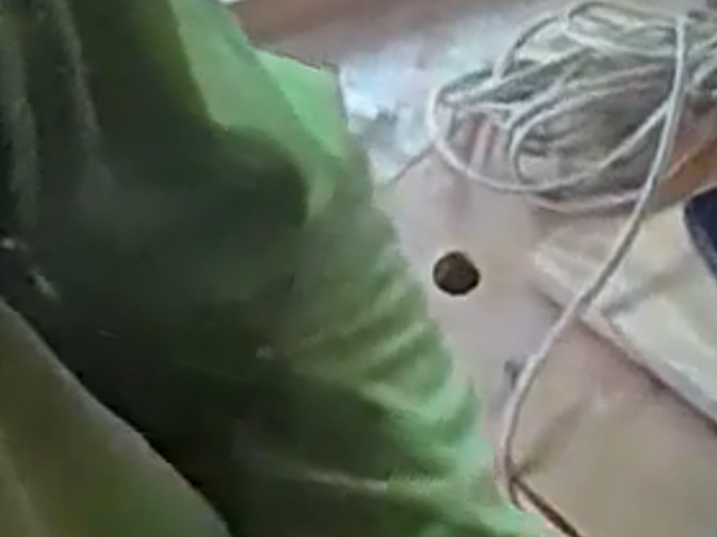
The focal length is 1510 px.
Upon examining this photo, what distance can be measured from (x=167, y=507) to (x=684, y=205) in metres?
0.39

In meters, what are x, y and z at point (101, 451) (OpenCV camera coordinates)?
(-0.050, 0.035, 0.300)

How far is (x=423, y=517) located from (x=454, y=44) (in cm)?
43.9

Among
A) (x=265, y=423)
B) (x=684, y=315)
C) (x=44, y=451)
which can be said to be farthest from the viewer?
(x=684, y=315)

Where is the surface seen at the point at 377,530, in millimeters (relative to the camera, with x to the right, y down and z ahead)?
(5, 60, 348)

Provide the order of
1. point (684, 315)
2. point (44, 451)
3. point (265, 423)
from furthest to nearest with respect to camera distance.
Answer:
1. point (684, 315)
2. point (265, 423)
3. point (44, 451)

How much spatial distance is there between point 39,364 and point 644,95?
465 mm

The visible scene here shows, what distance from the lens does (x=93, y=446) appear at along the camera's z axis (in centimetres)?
29.7

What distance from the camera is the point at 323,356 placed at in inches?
14.39

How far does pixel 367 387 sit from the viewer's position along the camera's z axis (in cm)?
36.5

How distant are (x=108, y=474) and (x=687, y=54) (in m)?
0.45

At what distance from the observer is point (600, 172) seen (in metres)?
0.69

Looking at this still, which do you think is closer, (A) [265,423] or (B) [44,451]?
(B) [44,451]

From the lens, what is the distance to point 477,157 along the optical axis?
2.341ft

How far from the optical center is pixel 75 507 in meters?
0.30

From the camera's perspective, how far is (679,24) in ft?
2.29

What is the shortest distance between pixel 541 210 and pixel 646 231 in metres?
0.05

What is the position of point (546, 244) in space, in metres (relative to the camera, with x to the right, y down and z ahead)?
(0.086, -0.011, 0.687)

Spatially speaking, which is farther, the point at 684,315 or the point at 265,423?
the point at 684,315

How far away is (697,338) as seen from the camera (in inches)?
25.91

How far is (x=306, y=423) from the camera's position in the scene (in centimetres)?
36.8

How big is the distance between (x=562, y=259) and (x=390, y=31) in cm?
16.2
